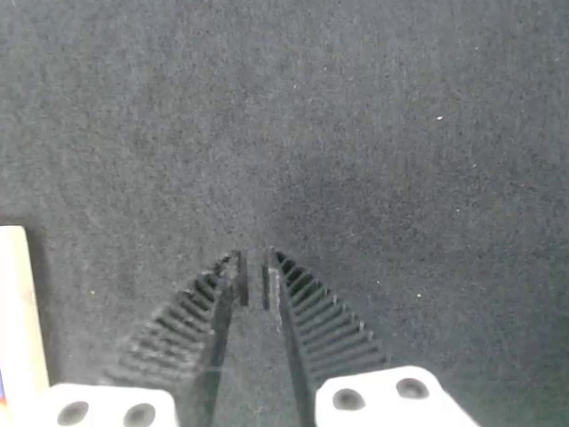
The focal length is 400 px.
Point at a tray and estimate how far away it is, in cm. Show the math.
Position in the image: (18, 311)
Endpoints: (24, 230), (24, 395)
Size in the image = 395 - 230 = 165 px
Actual size ≈ 5.7 cm
Distance from the camera = focal length × actual size / size in the image = 400 × 5.7 / 165 = 13.8 cm
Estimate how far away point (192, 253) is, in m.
0.142
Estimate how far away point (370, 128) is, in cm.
13.6
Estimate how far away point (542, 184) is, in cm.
13.7
